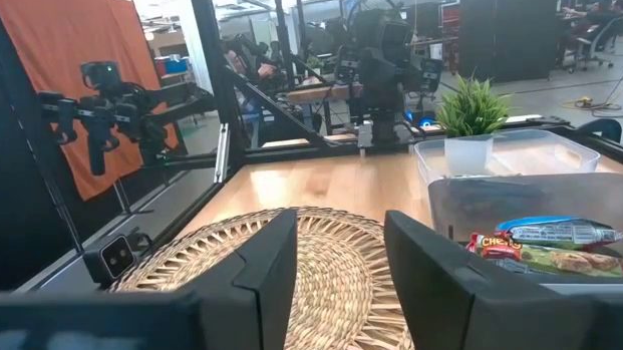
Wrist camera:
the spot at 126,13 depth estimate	287 cm
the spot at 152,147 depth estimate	82 cm
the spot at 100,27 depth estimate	255 cm
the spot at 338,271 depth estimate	37 cm
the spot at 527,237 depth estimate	31 cm
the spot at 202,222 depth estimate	54 cm
